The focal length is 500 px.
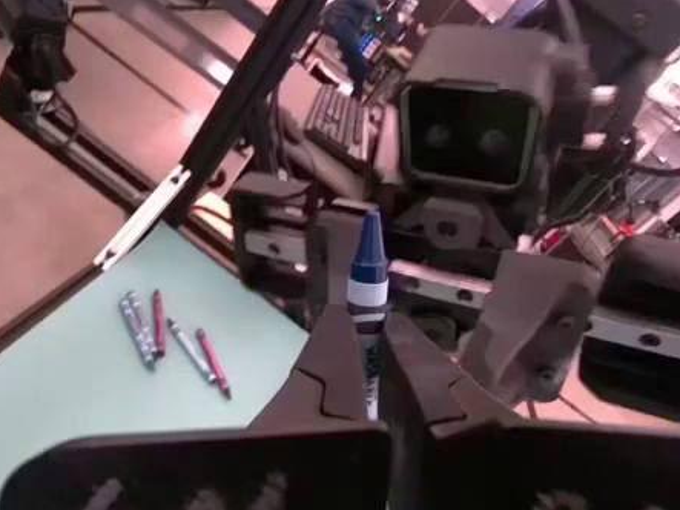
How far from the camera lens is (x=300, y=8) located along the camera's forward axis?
0.496 m

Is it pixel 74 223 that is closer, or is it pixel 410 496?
pixel 410 496

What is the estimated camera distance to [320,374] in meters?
0.075

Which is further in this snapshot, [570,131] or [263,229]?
[263,229]

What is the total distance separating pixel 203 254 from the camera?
673 millimetres

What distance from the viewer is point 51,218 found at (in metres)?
1.696

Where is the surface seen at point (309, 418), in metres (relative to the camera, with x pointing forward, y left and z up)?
(0.062, 0.004, -0.020)

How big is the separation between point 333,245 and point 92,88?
2564mm

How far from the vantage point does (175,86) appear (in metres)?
2.929

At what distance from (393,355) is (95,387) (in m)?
0.443

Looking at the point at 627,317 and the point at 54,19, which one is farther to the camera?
the point at 54,19

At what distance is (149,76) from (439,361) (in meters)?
3.138

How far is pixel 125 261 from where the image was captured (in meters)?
0.572

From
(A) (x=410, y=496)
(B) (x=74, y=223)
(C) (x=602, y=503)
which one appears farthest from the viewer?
(B) (x=74, y=223)

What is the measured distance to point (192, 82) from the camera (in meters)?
3.124

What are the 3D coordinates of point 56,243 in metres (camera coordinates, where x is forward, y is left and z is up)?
(1.642, 0.964, 0.039)

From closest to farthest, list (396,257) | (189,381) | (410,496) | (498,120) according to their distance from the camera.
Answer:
(410,496) → (498,120) → (396,257) → (189,381)

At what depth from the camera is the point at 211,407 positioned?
1.691ft

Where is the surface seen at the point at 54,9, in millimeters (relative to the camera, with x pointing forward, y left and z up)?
(571, 340, 291)

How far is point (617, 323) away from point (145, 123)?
8.421 feet

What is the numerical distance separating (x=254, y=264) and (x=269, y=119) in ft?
1.215

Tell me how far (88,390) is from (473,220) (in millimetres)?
396

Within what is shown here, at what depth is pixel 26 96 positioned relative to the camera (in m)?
0.608
